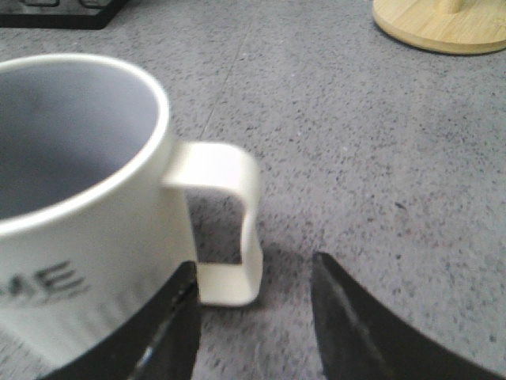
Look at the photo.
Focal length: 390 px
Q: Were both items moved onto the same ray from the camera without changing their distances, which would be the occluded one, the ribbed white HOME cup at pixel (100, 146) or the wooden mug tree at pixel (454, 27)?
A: the wooden mug tree
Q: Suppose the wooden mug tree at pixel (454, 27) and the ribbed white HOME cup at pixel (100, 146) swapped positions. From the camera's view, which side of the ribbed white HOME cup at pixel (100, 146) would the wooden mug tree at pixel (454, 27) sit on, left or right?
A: left
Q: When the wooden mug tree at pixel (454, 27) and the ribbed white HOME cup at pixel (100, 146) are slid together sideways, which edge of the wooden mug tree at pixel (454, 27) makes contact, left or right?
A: left
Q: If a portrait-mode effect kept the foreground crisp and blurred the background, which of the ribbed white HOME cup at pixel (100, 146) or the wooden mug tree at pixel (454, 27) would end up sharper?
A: the ribbed white HOME cup
